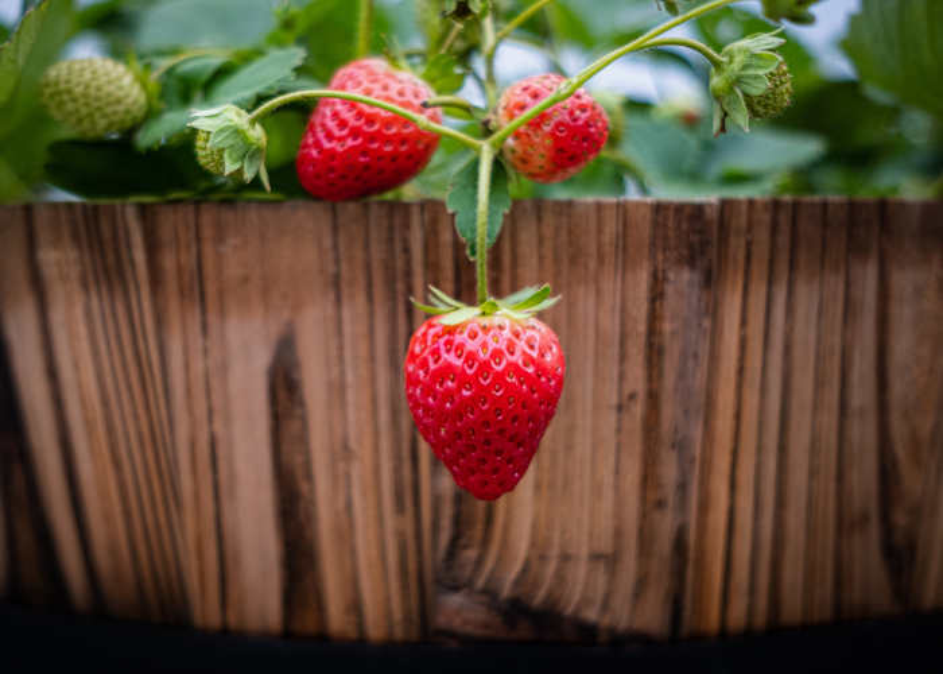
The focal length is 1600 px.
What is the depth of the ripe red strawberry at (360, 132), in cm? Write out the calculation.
Edge pixels: (302, 137), (439, 136)
True size ≈ 2.7 cm
Size in the image = √((439 − 302)² + (137 − 136)²) = 137 px
Depth = focal length × true size ÷ size in the image = 1600 × 2.7 ÷ 137 = 31.5 cm
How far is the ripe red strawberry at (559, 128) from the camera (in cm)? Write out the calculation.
Edge pixels: (497, 121), (608, 121)
True size ≈ 2.1 cm
Size in the image = 608 − 497 = 111 px
Depth = focal length × true size ÷ size in the image = 1600 × 2.1 ÷ 111 = 30.3 cm
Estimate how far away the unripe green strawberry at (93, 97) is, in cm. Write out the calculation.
Edge pixels: (40, 97), (147, 97)
True size ≈ 2.2 cm
Size in the image = 147 − 40 = 107 px
Depth = focal length × true size ÷ size in the image = 1600 × 2.2 ÷ 107 = 32.9 cm
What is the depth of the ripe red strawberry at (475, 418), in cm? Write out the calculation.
Edge pixels: (486, 316), (487, 501)
True size ≈ 3.4 cm
Size in the image = √((487 − 486)² + (501 − 316)²) = 185 px
Depth = focal length × true size ÷ size in the image = 1600 × 3.4 ÷ 185 = 29.4 cm
